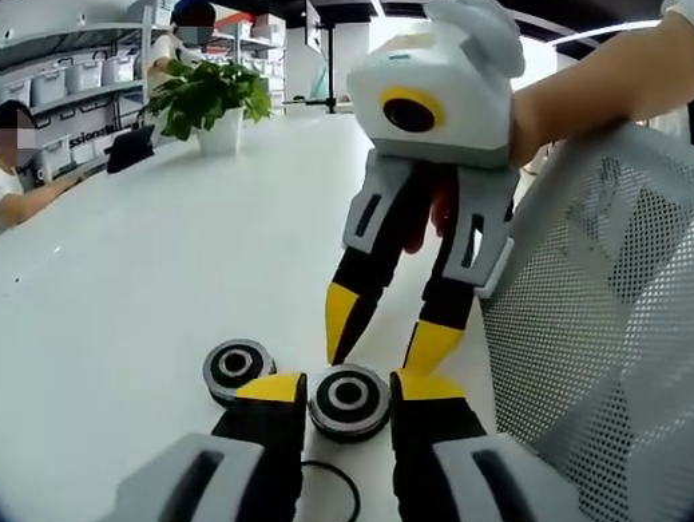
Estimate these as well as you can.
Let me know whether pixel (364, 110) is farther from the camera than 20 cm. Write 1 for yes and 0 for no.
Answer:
0
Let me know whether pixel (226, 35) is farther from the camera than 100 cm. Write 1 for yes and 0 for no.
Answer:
1
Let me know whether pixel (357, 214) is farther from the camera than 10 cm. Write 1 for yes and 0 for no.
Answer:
1
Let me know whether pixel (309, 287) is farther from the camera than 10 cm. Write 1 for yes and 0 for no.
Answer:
1
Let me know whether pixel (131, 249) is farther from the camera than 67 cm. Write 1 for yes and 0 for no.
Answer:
0
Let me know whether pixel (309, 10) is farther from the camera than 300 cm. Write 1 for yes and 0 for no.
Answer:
0
